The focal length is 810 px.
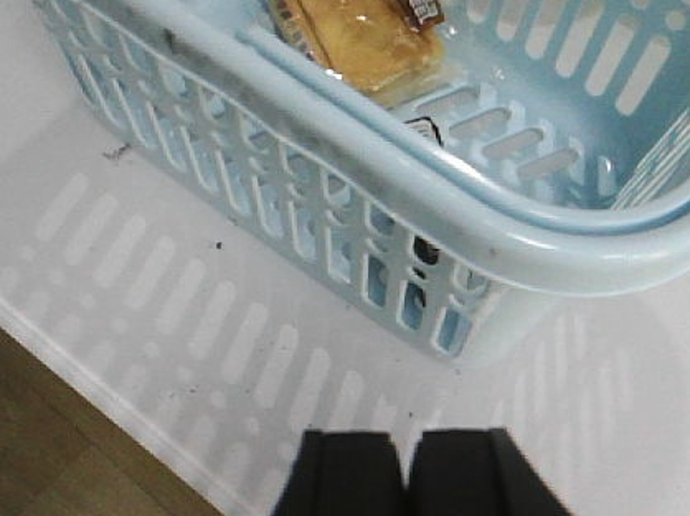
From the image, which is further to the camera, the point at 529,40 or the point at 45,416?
the point at 45,416

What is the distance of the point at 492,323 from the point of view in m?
0.306

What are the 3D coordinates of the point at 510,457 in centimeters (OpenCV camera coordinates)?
(2.1, 2.5, 10.2)

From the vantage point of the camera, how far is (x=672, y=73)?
381mm

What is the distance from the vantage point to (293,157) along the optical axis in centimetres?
30.1

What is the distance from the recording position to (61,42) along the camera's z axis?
1.183 ft

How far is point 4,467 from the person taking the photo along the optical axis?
112.4 centimetres

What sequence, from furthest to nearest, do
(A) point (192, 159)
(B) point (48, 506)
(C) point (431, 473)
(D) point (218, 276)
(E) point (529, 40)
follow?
(B) point (48, 506)
(E) point (529, 40)
(D) point (218, 276)
(A) point (192, 159)
(C) point (431, 473)

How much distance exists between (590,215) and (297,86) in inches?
3.32

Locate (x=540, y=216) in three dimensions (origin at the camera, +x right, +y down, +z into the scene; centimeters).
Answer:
(5.0, -1.1, 20.6)

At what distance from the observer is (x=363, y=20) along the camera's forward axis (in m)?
0.405

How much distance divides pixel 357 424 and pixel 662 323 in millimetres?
163

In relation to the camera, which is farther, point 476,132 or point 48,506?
point 48,506

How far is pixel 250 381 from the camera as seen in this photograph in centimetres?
37.7

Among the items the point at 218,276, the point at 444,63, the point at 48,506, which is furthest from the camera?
the point at 48,506

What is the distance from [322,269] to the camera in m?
0.375

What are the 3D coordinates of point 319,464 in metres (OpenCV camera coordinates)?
(-0.003, 0.027, 0.104)

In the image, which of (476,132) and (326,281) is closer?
(326,281)

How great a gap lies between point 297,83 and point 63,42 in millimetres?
180

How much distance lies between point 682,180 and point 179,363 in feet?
0.795

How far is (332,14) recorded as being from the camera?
405 millimetres

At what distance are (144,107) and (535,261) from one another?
20.8cm

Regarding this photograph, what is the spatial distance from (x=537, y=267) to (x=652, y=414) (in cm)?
21.0
